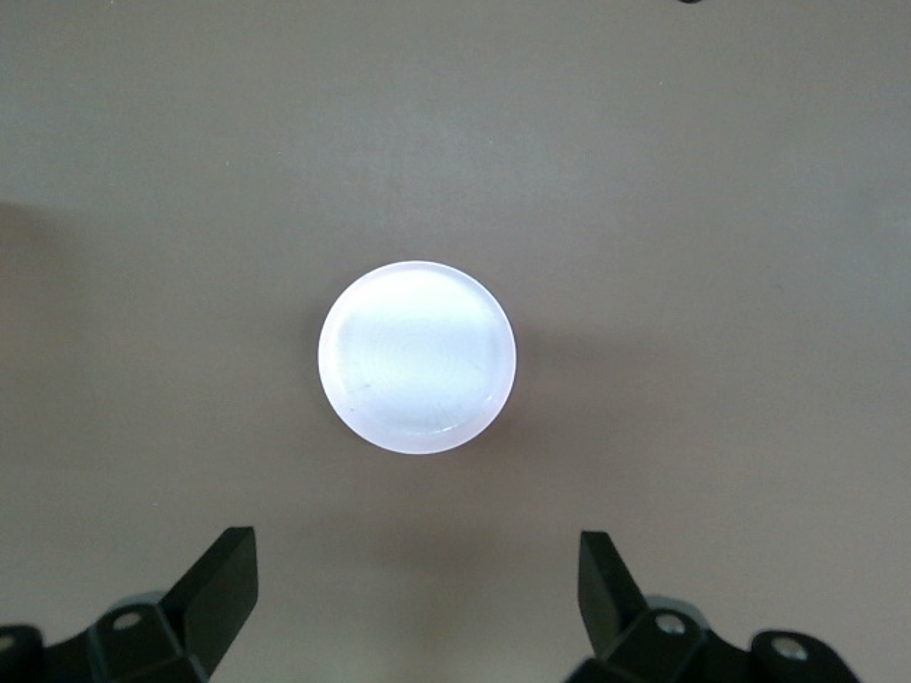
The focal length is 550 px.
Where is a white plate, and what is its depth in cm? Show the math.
Location: (416, 340)
Endpoints: (319, 357), (514, 357)
Apparent size = 514 - 319 = 195 px
Actual size ~ 18.3 cm
Depth = focal length * actual size / apparent size = 550 * 18.3 / 195 = 51.6 cm
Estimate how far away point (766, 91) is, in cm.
49.1
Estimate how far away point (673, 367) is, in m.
0.536
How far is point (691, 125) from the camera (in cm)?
49.6
